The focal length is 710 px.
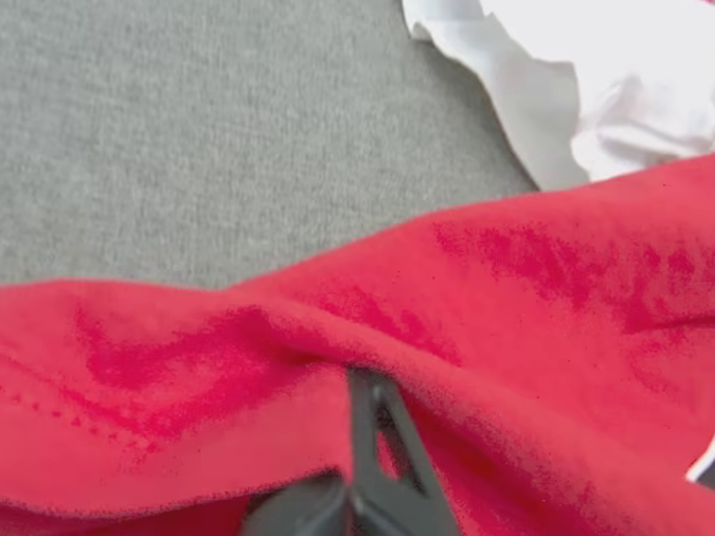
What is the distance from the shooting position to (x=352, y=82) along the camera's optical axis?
8.15 inches

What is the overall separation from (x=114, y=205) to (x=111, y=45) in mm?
51

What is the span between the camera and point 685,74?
0.197 meters

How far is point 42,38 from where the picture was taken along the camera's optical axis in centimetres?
17.5

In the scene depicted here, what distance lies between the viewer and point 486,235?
0.532 ft

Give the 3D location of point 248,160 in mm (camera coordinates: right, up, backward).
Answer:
(-27, 26, -177)

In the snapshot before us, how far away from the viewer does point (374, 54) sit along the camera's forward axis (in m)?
0.219

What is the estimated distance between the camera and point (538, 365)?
163mm

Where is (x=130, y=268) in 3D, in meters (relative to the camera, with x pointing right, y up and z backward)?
(-0.047, 0.000, -0.148)

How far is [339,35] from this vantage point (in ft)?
0.713

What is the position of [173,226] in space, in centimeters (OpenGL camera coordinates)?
(-4.1, 0.9, -15.9)

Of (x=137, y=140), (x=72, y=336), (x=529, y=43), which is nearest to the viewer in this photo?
(x=72, y=336)

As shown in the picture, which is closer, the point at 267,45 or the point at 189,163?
the point at 189,163

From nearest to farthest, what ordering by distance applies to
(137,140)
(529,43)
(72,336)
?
(72,336) < (137,140) < (529,43)

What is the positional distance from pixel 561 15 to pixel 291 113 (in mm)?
82

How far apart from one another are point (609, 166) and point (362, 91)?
72 mm

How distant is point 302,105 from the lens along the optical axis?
194 mm

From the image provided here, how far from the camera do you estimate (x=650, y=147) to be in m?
0.192

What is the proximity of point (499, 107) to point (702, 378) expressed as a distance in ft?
0.304

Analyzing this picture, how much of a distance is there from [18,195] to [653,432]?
15.3 centimetres

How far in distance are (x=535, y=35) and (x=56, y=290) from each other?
5.59 inches

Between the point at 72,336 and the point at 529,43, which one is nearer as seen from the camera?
the point at 72,336
